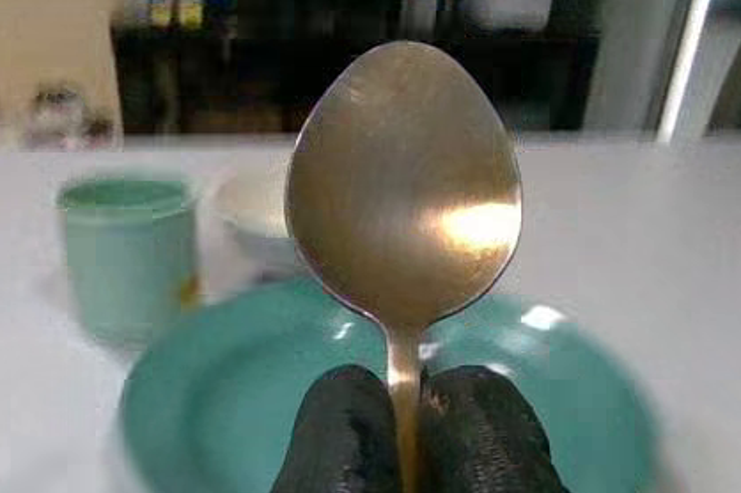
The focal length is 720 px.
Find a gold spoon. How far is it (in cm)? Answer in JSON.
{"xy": [405, 201], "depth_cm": 12.2}
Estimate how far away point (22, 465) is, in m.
0.31
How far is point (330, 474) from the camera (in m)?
0.07
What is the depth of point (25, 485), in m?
0.30
